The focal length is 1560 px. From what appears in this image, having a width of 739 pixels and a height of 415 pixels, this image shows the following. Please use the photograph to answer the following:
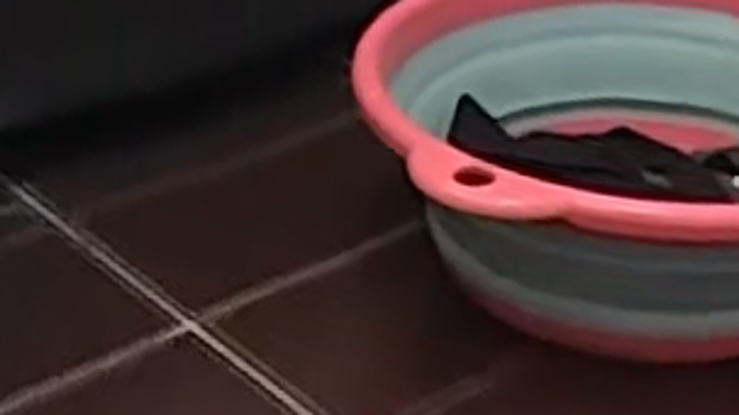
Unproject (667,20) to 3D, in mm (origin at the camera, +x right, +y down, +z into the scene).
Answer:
(207, -130, 1070)

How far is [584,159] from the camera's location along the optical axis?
1.021 m

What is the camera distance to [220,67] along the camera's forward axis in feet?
3.565

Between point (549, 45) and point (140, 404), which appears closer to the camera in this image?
point (140, 404)

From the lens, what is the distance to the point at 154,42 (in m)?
1.053

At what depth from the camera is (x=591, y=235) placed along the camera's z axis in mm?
798

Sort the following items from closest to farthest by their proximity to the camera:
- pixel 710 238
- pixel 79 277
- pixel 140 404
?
pixel 710 238
pixel 140 404
pixel 79 277

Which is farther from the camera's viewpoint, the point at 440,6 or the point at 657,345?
the point at 440,6

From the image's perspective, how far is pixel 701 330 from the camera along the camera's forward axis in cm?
85.5

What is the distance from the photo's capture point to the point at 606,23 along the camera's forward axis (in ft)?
3.502

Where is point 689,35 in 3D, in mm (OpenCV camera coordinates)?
(221, -119, 1062)

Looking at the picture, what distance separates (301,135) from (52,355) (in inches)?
9.98

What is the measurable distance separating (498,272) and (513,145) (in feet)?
0.683

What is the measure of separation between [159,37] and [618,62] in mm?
311

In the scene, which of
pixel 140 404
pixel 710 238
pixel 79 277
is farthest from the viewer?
pixel 79 277

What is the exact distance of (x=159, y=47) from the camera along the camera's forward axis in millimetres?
1059

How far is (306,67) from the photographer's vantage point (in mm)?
1112

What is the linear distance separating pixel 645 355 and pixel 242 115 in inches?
14.33

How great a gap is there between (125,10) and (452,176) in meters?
0.329

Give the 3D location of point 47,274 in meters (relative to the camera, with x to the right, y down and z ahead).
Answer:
(-0.193, 0.040, 0.970)

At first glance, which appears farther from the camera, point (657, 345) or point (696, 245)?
point (657, 345)

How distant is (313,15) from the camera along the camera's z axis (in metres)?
1.105

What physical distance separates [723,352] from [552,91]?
0.853 feet
